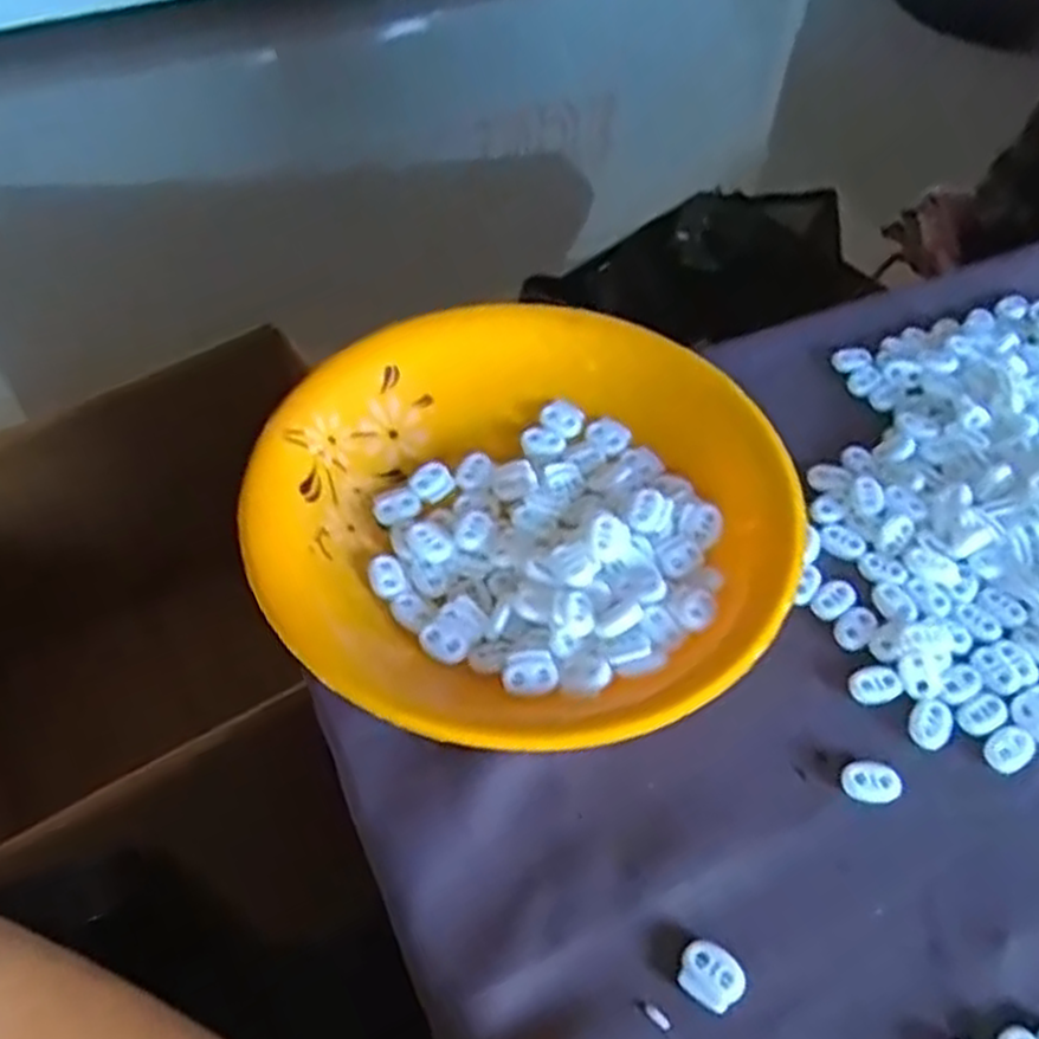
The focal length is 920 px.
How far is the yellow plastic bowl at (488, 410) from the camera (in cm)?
41.7
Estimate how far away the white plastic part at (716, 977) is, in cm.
32.6
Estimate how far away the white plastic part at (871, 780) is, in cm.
36.8
